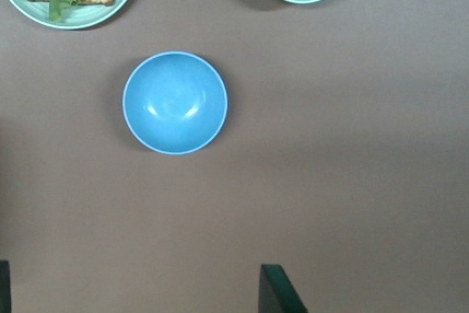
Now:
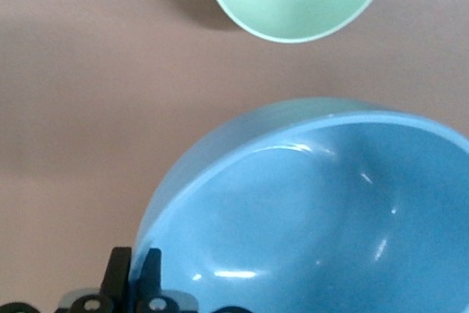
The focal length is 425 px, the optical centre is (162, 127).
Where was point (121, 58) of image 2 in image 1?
[209, 36]
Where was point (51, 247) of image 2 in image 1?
[175, 175]
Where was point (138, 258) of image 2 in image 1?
on the gripper
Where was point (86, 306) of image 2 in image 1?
on the gripper
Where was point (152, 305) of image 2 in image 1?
on the gripper
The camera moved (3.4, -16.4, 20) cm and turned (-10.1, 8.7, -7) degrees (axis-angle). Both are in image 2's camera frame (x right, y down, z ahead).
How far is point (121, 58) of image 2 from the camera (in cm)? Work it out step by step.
Same point in image 1: (209, 36)
Lens distortion: small
Corrected for the turn = (209, 36) rotated by (10.1, -8.7, 7) degrees = (161, -42)
Shift in y = -42 - 58 = -100 px
Pixels from centre = -42 - 127 = -169 px
Depth = (focal length * move down - pixels from centre * move ahead) / shift = (425 * (-16.4) - (-169) * 20) / (-100) = (-6970 - (-3380)) / (-100) = -3590 / (-100) = 35.9 cm
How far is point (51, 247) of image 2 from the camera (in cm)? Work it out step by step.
Same point in image 1: (175, 175)
Lens distortion: small
Corrected for the turn = (175, 175) rotated by (10.1, -8.7, 7) degrees = (109, 97)
Shift in y = 97 - 247 = -150 px
Pixels from centre = 97 - 127 = -30 px
Depth = (focal length * move down - pixels from centre * move ahead) / shift = (425 * (-16.4) - (-30) * 20) / (-150) = (-6970 - (-600)) / (-150) = -6370 / (-150) = 42.5 cm
